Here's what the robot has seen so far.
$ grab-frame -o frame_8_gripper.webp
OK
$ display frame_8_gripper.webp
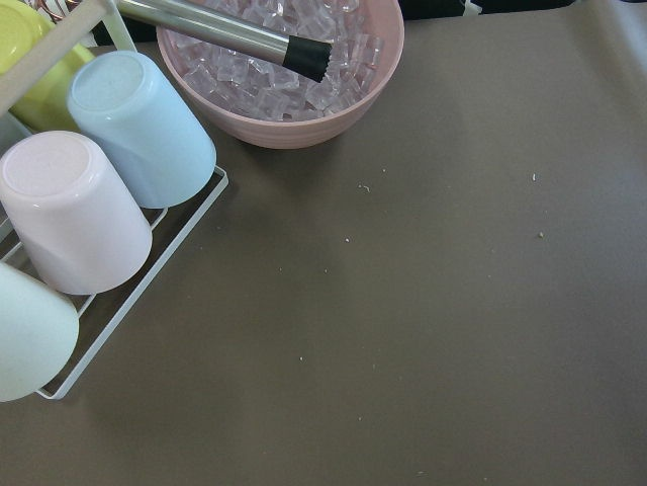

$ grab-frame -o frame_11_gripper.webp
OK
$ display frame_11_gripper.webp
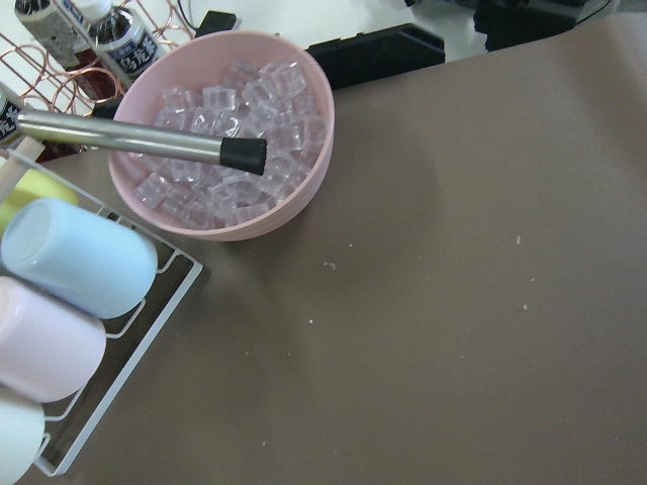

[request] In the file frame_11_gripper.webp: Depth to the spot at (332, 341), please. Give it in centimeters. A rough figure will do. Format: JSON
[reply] {"answer_cm": 41}
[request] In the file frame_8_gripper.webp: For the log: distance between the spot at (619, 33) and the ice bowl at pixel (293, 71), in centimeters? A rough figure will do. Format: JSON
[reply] {"answer_cm": 40}
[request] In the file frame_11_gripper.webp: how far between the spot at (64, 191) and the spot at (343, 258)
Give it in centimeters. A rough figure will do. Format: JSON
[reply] {"answer_cm": 25}
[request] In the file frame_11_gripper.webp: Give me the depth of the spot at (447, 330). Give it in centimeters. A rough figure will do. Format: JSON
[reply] {"answer_cm": 40}
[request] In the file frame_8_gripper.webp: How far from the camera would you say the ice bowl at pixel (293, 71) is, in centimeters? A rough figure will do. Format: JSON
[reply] {"answer_cm": 39}
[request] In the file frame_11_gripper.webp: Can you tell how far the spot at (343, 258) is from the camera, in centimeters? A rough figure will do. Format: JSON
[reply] {"answer_cm": 43}
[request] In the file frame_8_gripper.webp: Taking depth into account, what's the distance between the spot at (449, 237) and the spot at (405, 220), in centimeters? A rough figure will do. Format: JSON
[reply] {"answer_cm": 4}
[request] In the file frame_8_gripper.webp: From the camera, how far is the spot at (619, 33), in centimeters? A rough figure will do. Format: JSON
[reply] {"answer_cm": 53}
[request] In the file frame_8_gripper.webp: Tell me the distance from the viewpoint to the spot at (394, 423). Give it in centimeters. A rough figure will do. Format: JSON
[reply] {"answer_cm": 37}
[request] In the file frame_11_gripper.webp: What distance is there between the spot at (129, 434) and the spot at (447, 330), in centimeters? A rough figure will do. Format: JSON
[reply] {"answer_cm": 29}
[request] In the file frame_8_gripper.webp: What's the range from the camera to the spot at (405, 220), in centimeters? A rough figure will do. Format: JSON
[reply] {"answer_cm": 43}
